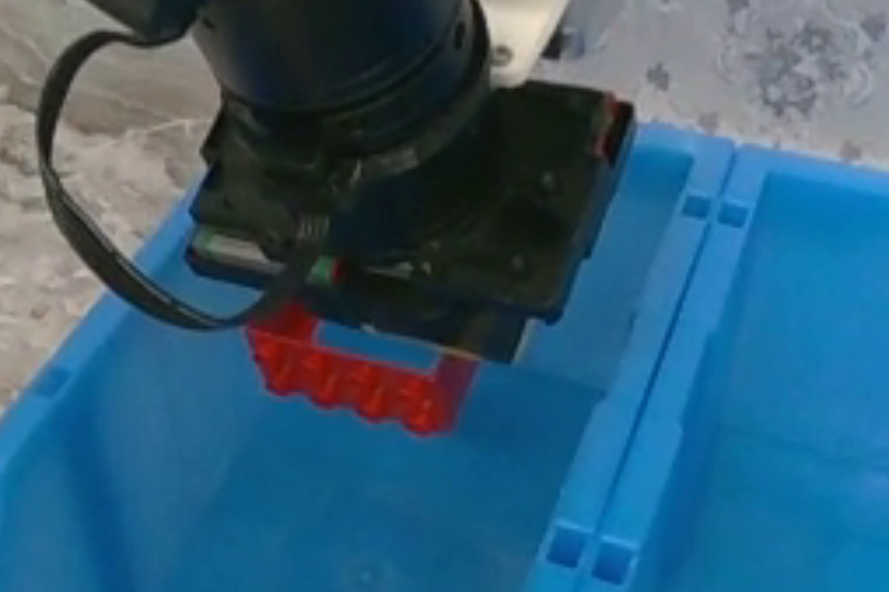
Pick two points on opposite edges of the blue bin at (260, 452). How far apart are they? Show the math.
Actual span ≈ 15.0 cm
Edges: (36, 383), (591, 556)
Span in pixels = sqrt((591 - 36)^2 + (556 - 383)^2) = 581 px
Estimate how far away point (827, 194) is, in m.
0.410
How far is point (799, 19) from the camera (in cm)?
57.8
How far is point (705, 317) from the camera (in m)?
0.370
